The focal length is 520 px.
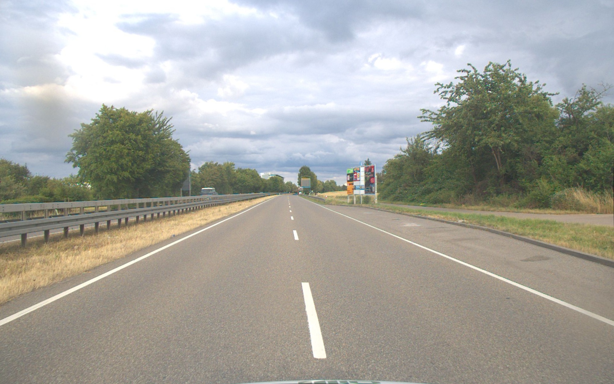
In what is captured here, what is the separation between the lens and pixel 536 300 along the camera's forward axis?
722cm

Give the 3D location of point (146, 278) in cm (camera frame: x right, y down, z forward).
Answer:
(-284, 147, 888)

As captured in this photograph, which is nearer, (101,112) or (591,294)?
(591,294)

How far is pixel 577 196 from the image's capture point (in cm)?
2487

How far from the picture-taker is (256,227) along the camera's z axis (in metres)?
21.6

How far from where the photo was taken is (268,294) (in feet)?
25.3

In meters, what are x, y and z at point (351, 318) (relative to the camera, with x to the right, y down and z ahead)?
(0.48, 1.49, 6.21)

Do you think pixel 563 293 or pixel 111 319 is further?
pixel 563 293

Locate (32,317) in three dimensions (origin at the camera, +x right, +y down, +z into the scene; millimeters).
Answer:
(-3337, 1459, 6156)

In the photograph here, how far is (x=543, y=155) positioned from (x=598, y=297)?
87.4 ft

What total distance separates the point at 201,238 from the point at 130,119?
1783 inches

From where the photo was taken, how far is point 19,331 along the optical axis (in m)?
5.63

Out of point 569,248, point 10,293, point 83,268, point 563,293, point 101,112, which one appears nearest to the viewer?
point 10,293

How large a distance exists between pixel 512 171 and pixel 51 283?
109 feet

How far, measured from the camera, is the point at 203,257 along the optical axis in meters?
11.9

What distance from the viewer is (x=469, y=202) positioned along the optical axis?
1523 inches

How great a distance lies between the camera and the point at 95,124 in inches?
2305

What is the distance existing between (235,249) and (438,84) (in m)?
27.7

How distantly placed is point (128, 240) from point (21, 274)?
6.33 metres

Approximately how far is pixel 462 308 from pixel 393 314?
3.37 feet

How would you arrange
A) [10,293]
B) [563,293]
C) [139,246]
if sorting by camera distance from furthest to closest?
[139,246] → [563,293] → [10,293]

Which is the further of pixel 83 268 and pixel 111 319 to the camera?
pixel 83 268

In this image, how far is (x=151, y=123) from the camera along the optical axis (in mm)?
60236
